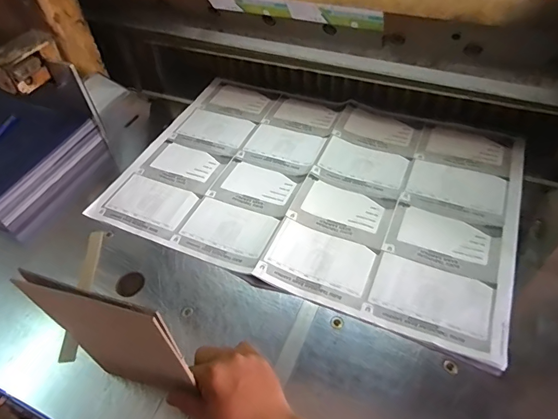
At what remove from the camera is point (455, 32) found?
50.6cm

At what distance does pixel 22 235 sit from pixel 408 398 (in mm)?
649

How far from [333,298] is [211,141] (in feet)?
1.30

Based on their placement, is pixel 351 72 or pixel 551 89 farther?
pixel 351 72

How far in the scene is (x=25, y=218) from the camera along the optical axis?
66.6 centimetres

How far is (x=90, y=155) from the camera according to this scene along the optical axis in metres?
0.76

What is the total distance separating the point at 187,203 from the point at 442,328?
42.2 cm

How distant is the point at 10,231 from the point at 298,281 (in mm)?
485

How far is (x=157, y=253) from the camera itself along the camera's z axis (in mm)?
598

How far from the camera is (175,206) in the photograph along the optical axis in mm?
662

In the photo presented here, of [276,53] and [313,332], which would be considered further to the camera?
[276,53]

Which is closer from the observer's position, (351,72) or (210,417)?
(210,417)

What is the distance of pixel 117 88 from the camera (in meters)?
0.86

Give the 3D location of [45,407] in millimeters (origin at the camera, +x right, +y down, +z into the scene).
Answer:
(-277, 235, 467)

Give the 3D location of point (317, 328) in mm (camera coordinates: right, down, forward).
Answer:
(49, 152, 512)

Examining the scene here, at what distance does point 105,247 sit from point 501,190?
0.62 meters

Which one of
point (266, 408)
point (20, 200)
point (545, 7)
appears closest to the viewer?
point (266, 408)

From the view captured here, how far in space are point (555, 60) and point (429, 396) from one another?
43.2cm

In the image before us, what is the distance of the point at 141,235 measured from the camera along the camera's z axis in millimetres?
618

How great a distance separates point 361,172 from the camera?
0.69m

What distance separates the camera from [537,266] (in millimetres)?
546

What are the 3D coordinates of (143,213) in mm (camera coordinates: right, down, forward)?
(-224, 6, 656)

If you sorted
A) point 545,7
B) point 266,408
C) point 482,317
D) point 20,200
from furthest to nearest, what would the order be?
1. point 20,200
2. point 482,317
3. point 545,7
4. point 266,408
